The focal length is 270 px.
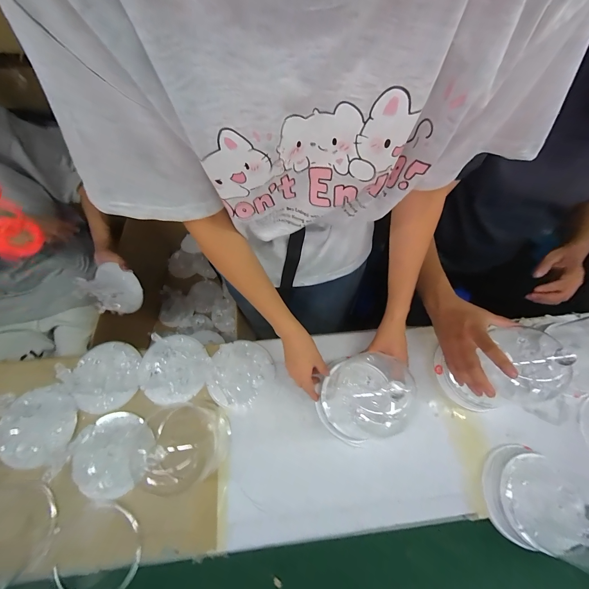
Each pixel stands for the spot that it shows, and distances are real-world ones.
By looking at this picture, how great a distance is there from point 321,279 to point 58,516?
2.003 feet

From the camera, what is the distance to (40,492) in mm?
481

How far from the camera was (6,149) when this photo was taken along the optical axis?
0.545m

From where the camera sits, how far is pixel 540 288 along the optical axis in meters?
0.562

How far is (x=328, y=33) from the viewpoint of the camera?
179 millimetres

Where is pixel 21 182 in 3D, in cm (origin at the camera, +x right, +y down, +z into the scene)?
(-58.4, -23.9, 58.3)

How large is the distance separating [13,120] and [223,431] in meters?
0.738

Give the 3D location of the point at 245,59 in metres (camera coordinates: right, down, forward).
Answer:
(-0.033, -0.159, 0.185)

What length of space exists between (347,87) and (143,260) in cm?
89.0

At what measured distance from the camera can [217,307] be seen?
102.6 cm

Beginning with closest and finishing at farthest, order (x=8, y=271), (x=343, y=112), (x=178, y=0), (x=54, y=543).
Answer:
1. (x=178, y=0)
2. (x=343, y=112)
3. (x=54, y=543)
4. (x=8, y=271)

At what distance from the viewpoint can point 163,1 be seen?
15.5 centimetres

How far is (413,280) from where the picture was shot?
0.458 m

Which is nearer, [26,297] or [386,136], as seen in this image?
[386,136]

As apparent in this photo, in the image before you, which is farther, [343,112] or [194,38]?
[343,112]

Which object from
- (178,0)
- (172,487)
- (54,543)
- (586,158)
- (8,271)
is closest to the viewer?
(178,0)

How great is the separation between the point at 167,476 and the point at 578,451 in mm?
723

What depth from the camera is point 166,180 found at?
0.902 ft

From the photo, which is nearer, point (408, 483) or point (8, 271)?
point (408, 483)

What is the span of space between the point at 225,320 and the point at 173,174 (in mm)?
781

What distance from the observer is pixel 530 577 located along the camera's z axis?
1.518 ft

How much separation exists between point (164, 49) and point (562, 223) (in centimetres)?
86.3

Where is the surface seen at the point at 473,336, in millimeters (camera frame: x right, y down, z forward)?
(299, 70, 457)
